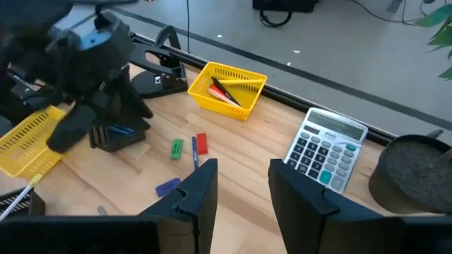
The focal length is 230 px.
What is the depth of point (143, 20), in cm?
237.6
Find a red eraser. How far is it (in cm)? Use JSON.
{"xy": [201, 137], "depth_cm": 50.4}
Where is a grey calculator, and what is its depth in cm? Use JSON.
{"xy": [325, 147], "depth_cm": 44.9}
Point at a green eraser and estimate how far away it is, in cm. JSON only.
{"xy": [176, 150], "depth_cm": 49.0}
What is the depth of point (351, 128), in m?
0.448
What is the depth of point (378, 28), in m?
1.993
